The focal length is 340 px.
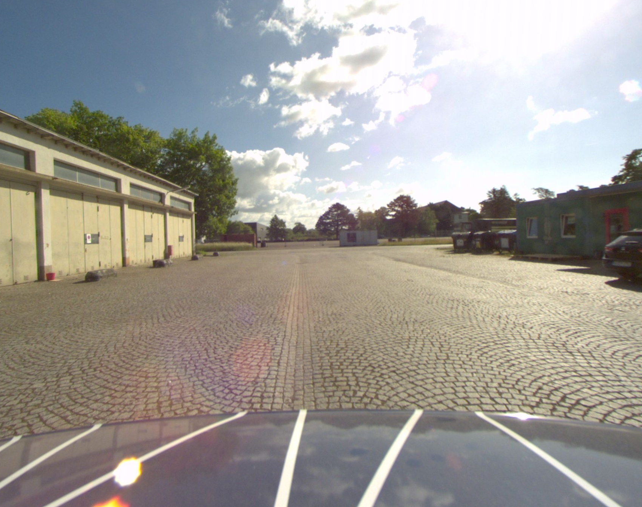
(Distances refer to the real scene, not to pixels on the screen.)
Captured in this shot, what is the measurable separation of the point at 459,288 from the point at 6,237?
567 inches

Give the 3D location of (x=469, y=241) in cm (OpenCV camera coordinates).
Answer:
(1061, -96, 2538)

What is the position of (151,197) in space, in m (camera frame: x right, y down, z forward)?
(-11.26, -3.72, 21.82)

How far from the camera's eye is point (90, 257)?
1524 cm

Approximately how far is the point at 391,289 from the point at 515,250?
14.2m

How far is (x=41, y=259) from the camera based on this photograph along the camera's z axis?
1222 cm

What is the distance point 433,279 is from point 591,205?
9.84 meters

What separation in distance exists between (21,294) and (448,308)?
1255 centimetres

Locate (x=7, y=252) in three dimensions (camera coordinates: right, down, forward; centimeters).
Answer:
(-1047, -3, 1085)

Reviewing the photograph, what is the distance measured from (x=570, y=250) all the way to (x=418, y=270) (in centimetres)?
839

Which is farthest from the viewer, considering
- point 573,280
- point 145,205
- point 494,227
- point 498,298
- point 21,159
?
point 494,227

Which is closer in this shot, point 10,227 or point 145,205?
point 10,227

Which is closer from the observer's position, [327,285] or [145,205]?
[327,285]

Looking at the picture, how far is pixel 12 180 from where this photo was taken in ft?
36.2

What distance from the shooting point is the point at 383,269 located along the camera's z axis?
50.9 feet

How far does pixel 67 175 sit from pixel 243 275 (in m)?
8.50

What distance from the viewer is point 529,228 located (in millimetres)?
20314

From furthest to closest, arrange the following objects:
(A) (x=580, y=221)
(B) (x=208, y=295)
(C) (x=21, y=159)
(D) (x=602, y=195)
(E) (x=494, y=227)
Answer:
(E) (x=494, y=227) → (A) (x=580, y=221) → (D) (x=602, y=195) → (C) (x=21, y=159) → (B) (x=208, y=295)

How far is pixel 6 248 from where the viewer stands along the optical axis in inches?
426

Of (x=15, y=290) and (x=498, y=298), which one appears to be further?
(x=15, y=290)

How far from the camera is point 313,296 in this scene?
9.32 m

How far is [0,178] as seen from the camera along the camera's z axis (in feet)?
34.7

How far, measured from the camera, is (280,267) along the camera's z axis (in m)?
19.2
